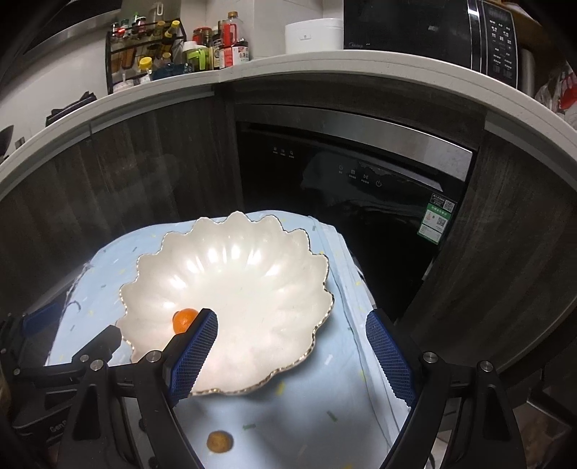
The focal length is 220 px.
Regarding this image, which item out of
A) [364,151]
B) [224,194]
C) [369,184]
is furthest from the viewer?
[224,194]

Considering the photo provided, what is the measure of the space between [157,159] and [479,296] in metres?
0.80

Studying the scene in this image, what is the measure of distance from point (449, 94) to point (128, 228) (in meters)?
0.77

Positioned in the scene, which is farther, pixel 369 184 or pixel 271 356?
pixel 369 184

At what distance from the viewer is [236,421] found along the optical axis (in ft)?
0.60

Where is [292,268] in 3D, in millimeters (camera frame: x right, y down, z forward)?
(2, 28, 313)

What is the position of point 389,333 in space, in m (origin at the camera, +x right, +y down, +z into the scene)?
(0.044, 0.038, 0.087)

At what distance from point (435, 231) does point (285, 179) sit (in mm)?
369

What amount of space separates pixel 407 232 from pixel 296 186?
0.28m

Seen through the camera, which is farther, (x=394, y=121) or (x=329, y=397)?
(x=394, y=121)

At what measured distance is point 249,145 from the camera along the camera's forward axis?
22.18 inches

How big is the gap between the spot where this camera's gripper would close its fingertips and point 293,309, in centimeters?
15.8

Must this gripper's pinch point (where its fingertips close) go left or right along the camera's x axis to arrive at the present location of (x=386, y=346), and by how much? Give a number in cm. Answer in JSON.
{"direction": "right", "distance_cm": 4.1}

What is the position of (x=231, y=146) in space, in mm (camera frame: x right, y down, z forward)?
(-184, -316, 620)

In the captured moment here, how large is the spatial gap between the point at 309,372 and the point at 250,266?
0.18 m

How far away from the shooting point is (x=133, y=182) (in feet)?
1.51

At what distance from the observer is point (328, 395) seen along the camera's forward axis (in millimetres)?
204

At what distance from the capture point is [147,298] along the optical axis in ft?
0.89

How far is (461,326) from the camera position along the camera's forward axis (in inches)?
13.59

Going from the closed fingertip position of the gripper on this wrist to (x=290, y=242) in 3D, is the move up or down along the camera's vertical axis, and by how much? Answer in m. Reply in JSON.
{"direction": "up", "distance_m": 0.045}

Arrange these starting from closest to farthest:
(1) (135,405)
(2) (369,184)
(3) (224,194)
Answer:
(1) (135,405), (2) (369,184), (3) (224,194)

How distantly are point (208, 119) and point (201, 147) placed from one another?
89 mm

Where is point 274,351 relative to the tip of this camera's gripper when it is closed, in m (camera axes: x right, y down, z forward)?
(-0.021, 0.083, 0.107)

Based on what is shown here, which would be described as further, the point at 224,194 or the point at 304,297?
the point at 224,194

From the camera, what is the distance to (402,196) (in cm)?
33.8

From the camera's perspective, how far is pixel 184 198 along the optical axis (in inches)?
23.89

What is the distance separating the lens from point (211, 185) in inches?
25.91
